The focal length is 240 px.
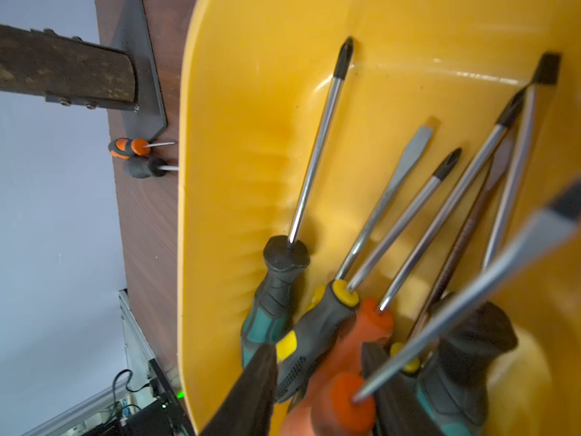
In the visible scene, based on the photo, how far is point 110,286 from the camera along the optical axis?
0.606m

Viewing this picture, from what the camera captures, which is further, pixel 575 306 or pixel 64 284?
pixel 64 284

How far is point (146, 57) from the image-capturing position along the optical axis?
27.1 centimetres

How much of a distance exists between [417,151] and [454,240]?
0.123 feet

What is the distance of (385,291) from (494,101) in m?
0.088

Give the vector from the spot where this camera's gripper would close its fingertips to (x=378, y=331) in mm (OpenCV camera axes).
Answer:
(33, -3, 13)

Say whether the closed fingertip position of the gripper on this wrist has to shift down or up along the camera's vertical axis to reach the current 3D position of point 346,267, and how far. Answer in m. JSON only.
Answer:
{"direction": "up", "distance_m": 0.027}

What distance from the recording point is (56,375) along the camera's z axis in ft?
2.038

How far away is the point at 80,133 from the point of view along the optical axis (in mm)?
456

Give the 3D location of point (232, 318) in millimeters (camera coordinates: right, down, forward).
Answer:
(-37, 62, 164)

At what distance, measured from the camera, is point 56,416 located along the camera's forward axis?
0.664 m

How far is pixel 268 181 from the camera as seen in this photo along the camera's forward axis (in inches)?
5.53

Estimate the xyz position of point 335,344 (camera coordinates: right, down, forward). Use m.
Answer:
(0.022, 0.057, 0.115)

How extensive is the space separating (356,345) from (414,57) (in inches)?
4.53

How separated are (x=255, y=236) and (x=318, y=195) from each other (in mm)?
45

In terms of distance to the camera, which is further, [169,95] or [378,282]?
[169,95]

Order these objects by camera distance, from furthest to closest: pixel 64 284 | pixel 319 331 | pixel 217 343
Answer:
pixel 64 284 > pixel 217 343 > pixel 319 331

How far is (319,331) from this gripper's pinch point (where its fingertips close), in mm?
21

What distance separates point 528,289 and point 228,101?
0.445ft

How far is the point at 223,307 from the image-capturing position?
15.6 centimetres

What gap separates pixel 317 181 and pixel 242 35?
72mm

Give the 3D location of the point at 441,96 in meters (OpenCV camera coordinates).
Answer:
(0.059, -0.044, 0.091)

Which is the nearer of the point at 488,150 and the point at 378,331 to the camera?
the point at 488,150

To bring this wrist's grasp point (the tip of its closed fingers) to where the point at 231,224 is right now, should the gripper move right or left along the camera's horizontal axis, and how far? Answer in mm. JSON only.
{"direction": "left", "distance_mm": 40}

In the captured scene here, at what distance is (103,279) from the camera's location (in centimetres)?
58.9

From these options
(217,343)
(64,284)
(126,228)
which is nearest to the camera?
(217,343)

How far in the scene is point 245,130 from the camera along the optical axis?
117 millimetres
